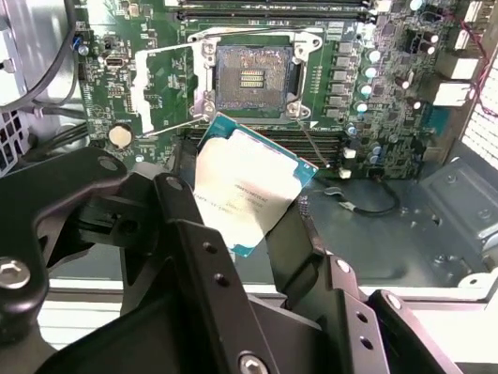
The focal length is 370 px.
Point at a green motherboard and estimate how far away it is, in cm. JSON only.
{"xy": [329, 72], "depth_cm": 29.6}
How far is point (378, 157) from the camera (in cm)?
33.5
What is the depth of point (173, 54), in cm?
29.2
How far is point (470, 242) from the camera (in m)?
0.235
